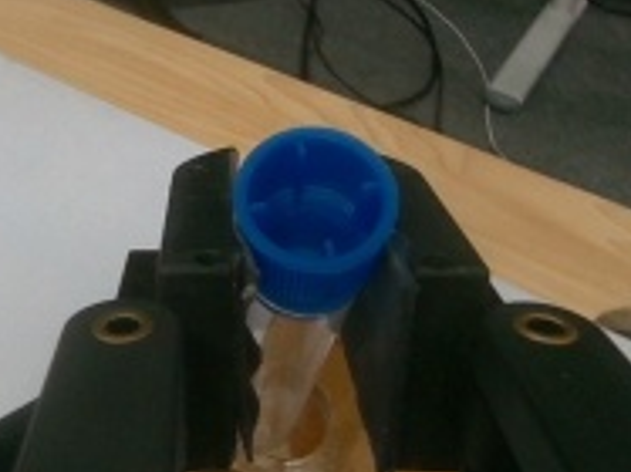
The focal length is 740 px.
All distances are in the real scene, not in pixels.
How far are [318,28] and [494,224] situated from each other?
4.085 ft

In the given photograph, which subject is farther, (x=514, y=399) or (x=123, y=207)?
(x=123, y=207)

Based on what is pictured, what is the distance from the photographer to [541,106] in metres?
1.431

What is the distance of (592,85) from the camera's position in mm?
1486

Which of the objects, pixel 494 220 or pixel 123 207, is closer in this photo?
pixel 123 207

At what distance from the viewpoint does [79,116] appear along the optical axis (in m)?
0.369

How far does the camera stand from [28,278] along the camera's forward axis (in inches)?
11.83

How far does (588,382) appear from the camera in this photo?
0.067 m

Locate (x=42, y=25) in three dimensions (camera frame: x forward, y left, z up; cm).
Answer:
(45.2, 17.8, 13.8)

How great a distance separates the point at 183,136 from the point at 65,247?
0.089 metres

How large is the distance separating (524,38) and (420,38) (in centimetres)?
20.6

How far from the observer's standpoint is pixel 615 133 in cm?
140.3

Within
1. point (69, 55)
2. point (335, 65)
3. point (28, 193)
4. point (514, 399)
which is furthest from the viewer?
point (335, 65)

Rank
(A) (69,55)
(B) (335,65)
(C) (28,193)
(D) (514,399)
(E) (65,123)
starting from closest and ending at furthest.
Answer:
(D) (514,399) < (C) (28,193) < (E) (65,123) < (A) (69,55) < (B) (335,65)

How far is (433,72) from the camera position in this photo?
4.838 feet

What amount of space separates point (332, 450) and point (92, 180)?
0.690 feet

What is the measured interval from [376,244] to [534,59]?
1499 mm

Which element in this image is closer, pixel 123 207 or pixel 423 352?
pixel 423 352

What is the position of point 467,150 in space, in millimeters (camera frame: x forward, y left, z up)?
(412, -81, 48)

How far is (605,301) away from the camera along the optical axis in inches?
13.96

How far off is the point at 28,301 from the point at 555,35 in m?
1.449

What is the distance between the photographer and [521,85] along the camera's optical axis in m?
1.417

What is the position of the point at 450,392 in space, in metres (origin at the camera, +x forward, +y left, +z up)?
(0.082, -0.014, -0.017)
